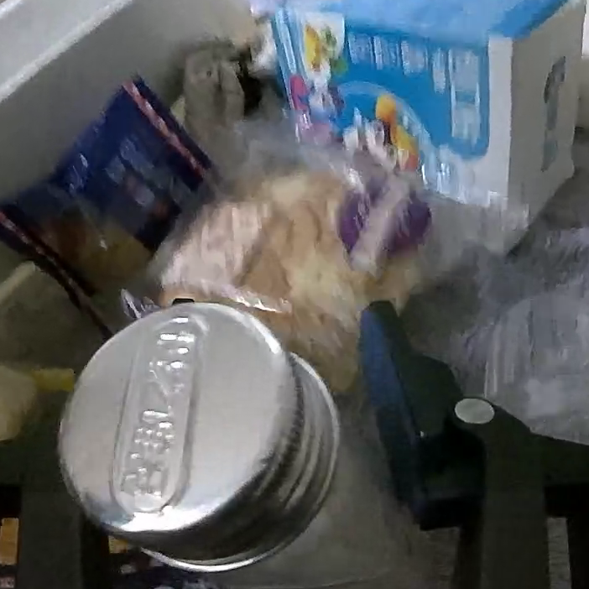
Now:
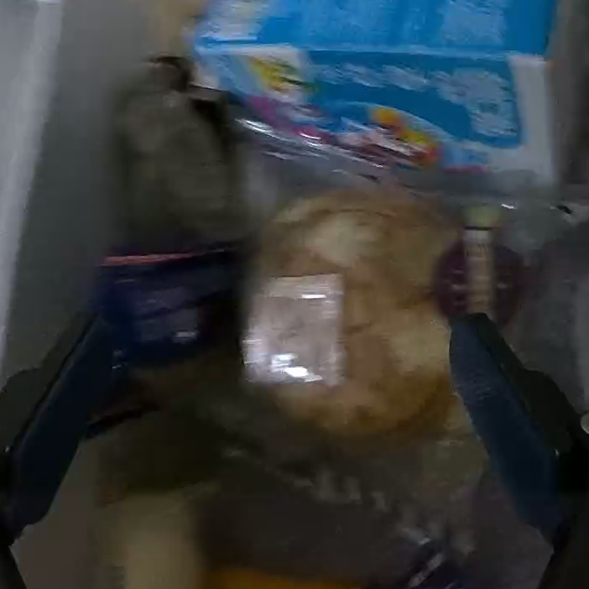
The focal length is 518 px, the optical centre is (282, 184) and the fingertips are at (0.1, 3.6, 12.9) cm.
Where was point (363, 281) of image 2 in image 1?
[291, 219]
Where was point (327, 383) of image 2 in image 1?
[224, 285]
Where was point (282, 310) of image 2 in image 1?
[218, 222]
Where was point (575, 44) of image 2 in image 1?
[556, 120]
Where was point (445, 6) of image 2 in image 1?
[456, 14]
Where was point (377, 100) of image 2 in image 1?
[384, 83]
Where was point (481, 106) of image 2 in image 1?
[461, 97]
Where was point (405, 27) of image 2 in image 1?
[423, 21]
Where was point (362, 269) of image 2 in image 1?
[295, 211]
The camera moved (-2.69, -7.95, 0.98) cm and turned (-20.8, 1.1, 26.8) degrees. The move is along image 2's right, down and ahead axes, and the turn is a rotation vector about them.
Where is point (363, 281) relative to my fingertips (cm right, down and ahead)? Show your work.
Match in image 1: (291, 219)
Lens distortion: small
Without the rotation = (291, 219) rotated by (20.8, -1.1, -26.8) degrees = (252, 28)
Disparity in y = 28 - 281 = -253 px
Pixels from centre = 28 - 184 = -156 px
Depth = (focal length × move down - pixels from centre × move ahead) / disparity = (518 × (-7.95) - (-156) × 0.98) / (-253) = (-4118.1 - (-152.88)) / (-253) = -3965.22 / (-253) = 15.7 cm
Right of the camera = (x - centre x) × depth / focal length = (363 - 282) × 15.7 / 518 = 2.5 cm
Down from the camera = (y - centre y) × depth / focal length = (281 - 184) × 15.7 / 518 = 2.9 cm
From the fingertips = (right, down, depth) - fingertips = (2.5, 2.9, 15.7) - (0.1, 3.6, 12.9) = (2.4, -0.7, 2.8) cm
Would closing now pinch that exact spot? no
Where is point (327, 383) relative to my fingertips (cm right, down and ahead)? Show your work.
Match in image 1: (224, 285)
Lens distortion: small
Without the rotation = (224, 285) rotated by (20.8, -1.1, -26.8) degrees = (223, 119)
Disparity in y = 119 - 383 = -264 px
Pixels from centre = 119 - 184 = -65 px
Depth = (focal length × move down - pixels from centre × move ahead) / disparity = (518 × (-7.95) - (-65) × 0.98) / (-264) = (-4118.1 - (-63.7)) / (-264) = -4054.4 / (-264) = 15.4 cm
Right of the camera ≈ 1.4 cm
Down from the camera ≈ 6.3 cm
From the fingertips = (right, down, depth) - fingertips = (1.4, 6.3, 15.4) - (0.1, 3.6, 12.9) = (1.3, 2.7, 2.5) cm
Would closing now pinch that exact spot? no
